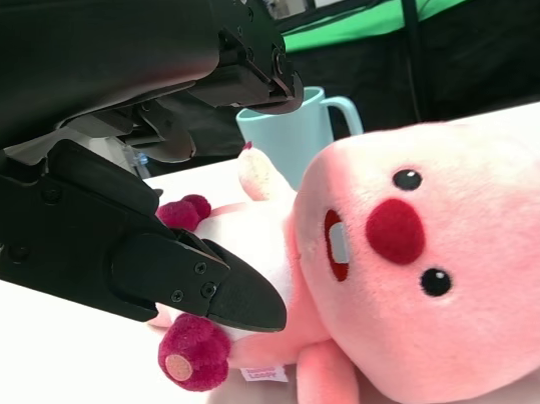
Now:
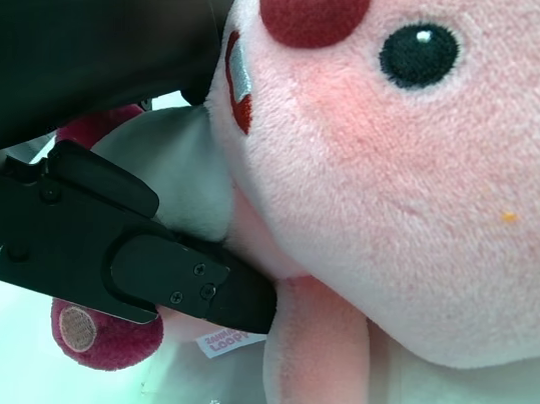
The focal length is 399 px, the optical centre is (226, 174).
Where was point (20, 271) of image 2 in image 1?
on the gripper
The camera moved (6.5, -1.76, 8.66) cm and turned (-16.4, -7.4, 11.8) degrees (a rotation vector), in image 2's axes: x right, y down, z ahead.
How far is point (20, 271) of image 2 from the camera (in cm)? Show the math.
Match in image 1: it moves with the camera, so can't triangulate
Depth by eye ≈ 7.6 cm
